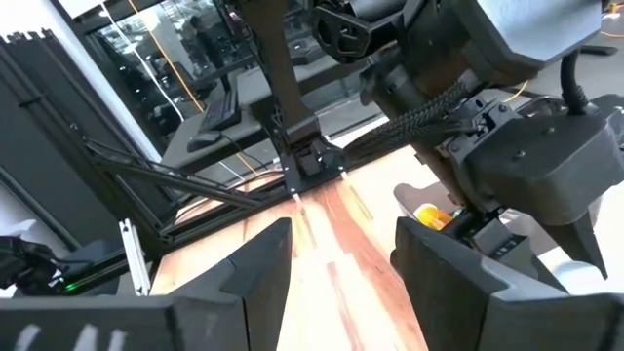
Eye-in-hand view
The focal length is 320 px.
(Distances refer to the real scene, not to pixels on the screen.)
What distance is there between the spot at pixel [545, 79] and the spot at pixel [600, 108]? Reply in plain English.
distance from the spot at pixel [545, 79] to the spot at pixel [600, 108] is roughly 287.0 centimeters
What depth does the camera see the spot at pixel [141, 114] at? Reply in plain English.
Relative to the camera, the spot at pixel [141, 114] sits at a depth of 344.0 centimeters.
Pick the nearer of the spot at pixel [12, 276] and the spot at pixel [550, 202]. Reply in plain English.
Of the spot at pixel [12, 276] and the spot at pixel [550, 202], the camera is closer to the spot at pixel [550, 202].
How far into the scene is the spot at pixel [545, 79], counting from the camera? Reply in plain English.
From the lens, the spot at pixel [545, 79] is about 244.3 centimeters away.
Pick the farther one: the spot at pixel [485, 102] or the spot at pixel [600, 108]. Reply in plain English.
Comparing the spot at pixel [485, 102] with the spot at pixel [600, 108], the object at greater depth is the spot at pixel [485, 102].
Find out if the spot at pixel [346, 177] is farther than 42 centimeters from the camera
Reply YES or NO.
YES
I'd like to know the distance between the spot at pixel [346, 177] and the spot at pixel [141, 114]. Reply in plain English.
The distance separating the spot at pixel [346, 177] and the spot at pixel [141, 114] is roughly 350.4 centimeters.
